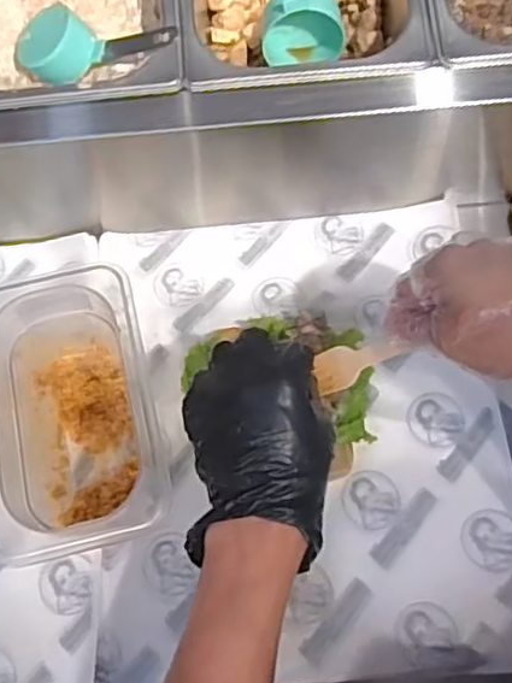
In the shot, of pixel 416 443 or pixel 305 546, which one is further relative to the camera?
pixel 416 443

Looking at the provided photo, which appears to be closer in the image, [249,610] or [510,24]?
[249,610]

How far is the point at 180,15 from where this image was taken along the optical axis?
0.520 metres

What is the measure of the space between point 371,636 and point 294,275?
0.914 ft

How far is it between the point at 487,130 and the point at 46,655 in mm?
530

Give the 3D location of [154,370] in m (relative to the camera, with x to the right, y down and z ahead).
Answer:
(-0.082, 0.023, 0.599)

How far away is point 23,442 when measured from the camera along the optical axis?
0.478 metres

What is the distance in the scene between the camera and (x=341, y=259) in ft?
2.051

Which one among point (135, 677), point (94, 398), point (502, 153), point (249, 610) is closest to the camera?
point (249, 610)

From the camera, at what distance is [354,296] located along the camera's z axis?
0.612 m

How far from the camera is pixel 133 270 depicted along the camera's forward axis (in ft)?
2.053

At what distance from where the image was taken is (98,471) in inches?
22.33

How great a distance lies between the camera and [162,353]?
60.1cm

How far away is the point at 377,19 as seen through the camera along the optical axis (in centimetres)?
57.7

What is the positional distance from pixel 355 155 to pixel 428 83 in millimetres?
84

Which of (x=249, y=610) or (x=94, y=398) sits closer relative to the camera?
(x=249, y=610)

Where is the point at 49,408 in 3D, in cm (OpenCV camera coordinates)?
(-15.1, 4.9, 54.2)

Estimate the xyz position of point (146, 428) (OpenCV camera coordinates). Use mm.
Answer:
(-64, 50, 437)

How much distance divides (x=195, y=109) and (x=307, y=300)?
0.659 ft

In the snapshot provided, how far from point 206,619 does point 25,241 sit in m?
0.373

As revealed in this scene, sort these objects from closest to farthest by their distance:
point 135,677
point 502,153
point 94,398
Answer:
point 135,677 → point 94,398 → point 502,153

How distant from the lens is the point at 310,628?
0.528m

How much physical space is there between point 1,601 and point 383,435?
12.00 inches
